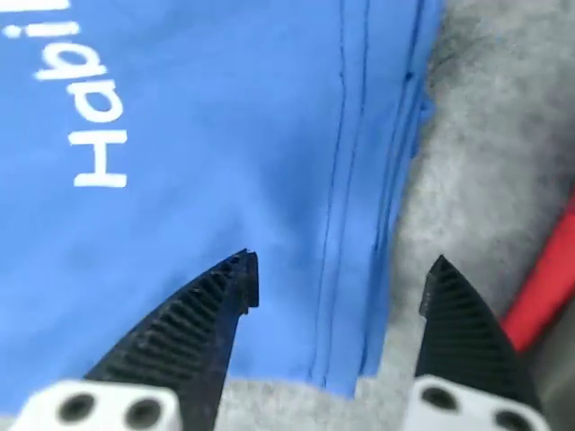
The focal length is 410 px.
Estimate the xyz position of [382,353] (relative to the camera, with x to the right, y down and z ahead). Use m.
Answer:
(0.046, 0.066, 0.187)

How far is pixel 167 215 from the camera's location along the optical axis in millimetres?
160

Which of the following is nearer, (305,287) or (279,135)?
(279,135)

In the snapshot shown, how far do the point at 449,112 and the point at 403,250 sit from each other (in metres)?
0.055

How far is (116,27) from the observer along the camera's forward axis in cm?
12.9

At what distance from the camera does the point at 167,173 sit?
0.152m

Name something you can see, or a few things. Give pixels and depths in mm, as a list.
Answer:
- blue shirt (179, 136): 145 mm

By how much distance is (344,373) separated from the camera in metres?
0.187

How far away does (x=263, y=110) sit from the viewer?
5.41 inches

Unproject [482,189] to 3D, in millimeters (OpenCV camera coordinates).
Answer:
(71, -7, 146)

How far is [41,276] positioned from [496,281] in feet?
0.632

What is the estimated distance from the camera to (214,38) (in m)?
0.129

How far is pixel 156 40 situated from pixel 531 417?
0.137 metres

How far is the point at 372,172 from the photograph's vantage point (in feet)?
0.466

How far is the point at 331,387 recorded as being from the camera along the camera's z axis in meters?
0.193

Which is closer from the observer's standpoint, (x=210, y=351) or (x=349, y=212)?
(x=210, y=351)

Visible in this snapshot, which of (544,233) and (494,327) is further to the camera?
(544,233)

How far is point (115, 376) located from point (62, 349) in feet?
0.467
